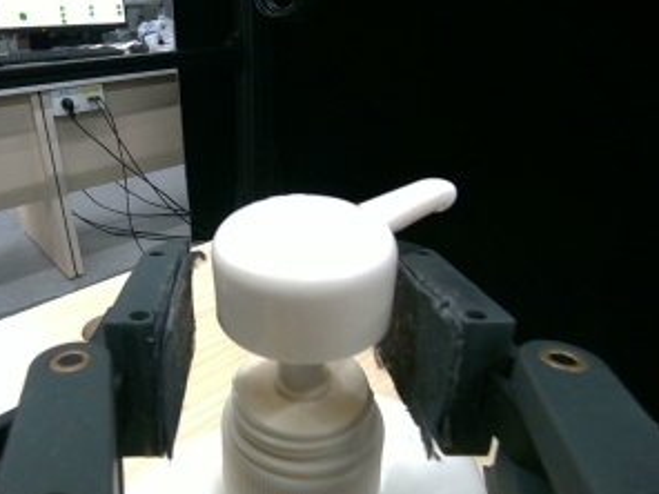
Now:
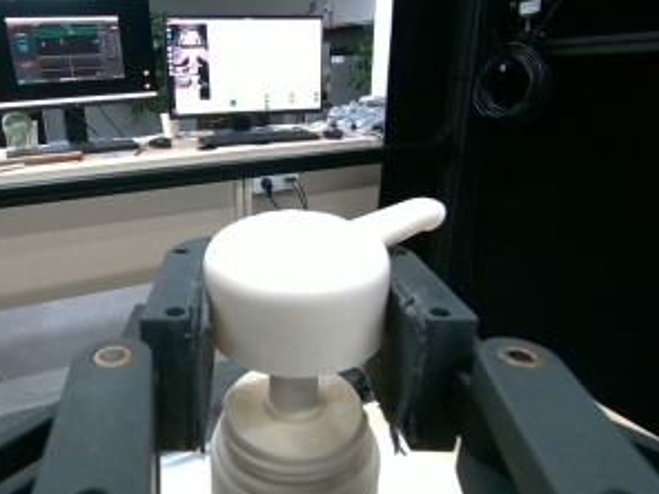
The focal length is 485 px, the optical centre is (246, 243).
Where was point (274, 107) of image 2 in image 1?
[73, 22]
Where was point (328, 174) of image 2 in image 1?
[138, 92]
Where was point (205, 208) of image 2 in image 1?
[1, 135]
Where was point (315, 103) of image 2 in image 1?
[118, 17]
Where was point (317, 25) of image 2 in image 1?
out of view
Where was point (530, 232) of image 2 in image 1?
[319, 131]
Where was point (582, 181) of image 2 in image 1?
[353, 76]
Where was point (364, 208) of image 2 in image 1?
[181, 127]
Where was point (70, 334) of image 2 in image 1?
out of view
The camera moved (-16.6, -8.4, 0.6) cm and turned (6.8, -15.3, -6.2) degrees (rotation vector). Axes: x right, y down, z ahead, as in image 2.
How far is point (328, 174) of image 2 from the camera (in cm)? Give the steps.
Match in image 1: (138, 92)
Lens distortion: small
Corrected for the turn = (138, 92) rotated by (-6.8, 15.3, 6.2) degrees = (283, 152)
Parallax in x = 283 - 328 = -45 px
Pixels from centre = 283 - 246 = 37 px
Depth = (focal length · move right - pixels from centre · move ahead) / parallax = (485 · (-16.6) - 37 · 0.6) / (-45) = (-8051 - 22.2) / (-45) = -8073.2 / (-45) = 179.4 cm
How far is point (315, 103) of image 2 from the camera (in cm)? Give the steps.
Match in image 1: (118, 17)
Lens distortion: small
Corrected for the turn = (118, 17) rotated by (-6.8, 15.3, 6.2) degrees = (273, 84)
Parallax in x = 273 - 315 = -42 px
Pixels from centre = 273 - 246 = 27 px
Depth = (focal length · move right - pixels from centre · move ahead) / parallax = (485 · (-16.6) - 27 · 0.6) / (-42) = (-8051 - 16.2) / (-42) = -8067.2 / (-42) = 192.1 cm
